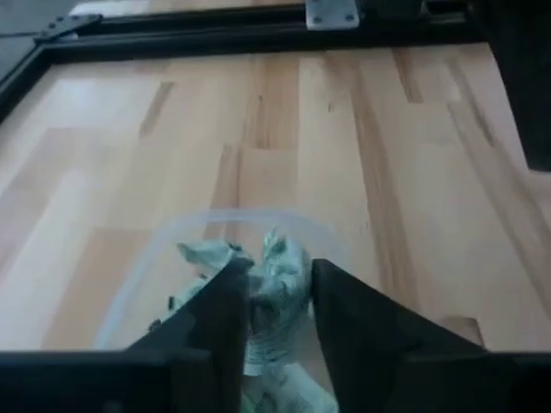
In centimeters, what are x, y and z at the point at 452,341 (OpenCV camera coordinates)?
(2.9, 2.2, 6.3)

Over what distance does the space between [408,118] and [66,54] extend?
0.353m

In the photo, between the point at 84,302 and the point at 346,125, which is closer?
the point at 84,302

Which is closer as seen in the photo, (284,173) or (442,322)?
(442,322)

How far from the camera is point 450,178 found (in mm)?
249

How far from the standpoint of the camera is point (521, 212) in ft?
0.748

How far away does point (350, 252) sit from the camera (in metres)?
0.214

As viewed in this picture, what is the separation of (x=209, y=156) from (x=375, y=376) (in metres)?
0.230

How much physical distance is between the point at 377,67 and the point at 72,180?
27.8 centimetres

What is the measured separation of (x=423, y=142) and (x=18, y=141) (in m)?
0.327

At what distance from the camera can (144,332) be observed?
0.187 m

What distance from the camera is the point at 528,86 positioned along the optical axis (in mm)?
131

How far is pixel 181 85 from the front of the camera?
347mm

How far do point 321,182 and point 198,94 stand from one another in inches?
6.14

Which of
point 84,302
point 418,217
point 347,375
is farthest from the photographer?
point 418,217

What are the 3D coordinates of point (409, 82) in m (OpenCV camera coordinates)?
(0.114, -0.107, 0.328)

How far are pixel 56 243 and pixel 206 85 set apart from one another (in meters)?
0.195

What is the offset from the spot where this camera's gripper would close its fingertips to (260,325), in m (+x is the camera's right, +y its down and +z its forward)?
(-0.006, 0.017, 0.004)

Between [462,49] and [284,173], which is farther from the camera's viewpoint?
[462,49]

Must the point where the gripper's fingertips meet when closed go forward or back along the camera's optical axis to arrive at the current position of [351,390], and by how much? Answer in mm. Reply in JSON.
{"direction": "back", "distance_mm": 32}

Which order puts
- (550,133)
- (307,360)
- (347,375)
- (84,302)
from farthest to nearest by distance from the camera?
(84,302) > (307,360) > (550,133) > (347,375)

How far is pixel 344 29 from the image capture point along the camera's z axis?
36.2 cm

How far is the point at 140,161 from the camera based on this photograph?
0.908 feet

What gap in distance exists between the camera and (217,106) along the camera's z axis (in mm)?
320

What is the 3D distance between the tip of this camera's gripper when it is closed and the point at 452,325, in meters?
0.118

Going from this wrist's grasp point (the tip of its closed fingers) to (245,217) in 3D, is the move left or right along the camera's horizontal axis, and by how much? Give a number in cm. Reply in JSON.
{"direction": "left", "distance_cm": 2.1}

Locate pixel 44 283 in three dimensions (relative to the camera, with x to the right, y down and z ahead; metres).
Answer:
(-0.136, 0.046, 0.208)
